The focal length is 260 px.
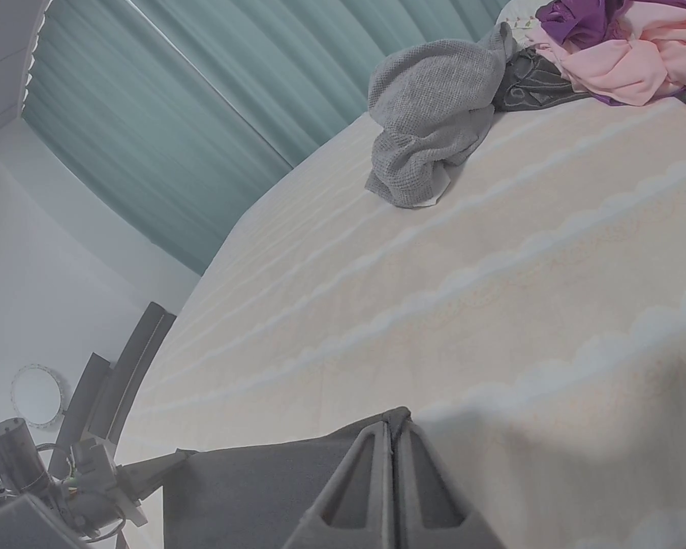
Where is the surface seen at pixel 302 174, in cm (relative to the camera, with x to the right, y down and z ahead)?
(-15.1, -36.2, 93.6)

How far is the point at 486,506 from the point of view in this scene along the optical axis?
0.072m

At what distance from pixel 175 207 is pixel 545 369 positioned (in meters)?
2.480

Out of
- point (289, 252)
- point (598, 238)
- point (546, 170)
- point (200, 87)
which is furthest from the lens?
point (200, 87)

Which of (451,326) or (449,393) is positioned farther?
(451,326)

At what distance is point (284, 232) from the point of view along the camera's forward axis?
53.8 centimetres

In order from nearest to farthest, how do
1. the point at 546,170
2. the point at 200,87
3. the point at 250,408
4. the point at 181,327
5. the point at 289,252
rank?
the point at 546,170 → the point at 250,408 → the point at 289,252 → the point at 181,327 → the point at 200,87

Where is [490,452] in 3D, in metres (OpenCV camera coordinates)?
(0.061, 0.076, 0.086)

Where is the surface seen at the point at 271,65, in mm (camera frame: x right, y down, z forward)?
(-408, -1084, 1180)

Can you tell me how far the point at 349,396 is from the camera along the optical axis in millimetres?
162

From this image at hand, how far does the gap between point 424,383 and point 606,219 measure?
5.63 inches

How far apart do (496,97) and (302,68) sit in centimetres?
131.4

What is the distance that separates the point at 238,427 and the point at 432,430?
205 mm

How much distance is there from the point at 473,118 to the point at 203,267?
271.1 centimetres

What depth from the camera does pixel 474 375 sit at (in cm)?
11.4

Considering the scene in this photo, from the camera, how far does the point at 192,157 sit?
1.651 meters

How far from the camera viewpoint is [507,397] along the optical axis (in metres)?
0.096

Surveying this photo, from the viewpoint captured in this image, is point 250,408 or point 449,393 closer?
point 449,393

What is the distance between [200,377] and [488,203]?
454 millimetres

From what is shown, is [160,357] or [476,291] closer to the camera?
[476,291]

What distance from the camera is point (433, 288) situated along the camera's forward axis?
16.9 cm

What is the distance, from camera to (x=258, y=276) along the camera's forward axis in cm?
46.4

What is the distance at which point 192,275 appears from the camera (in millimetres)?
2521
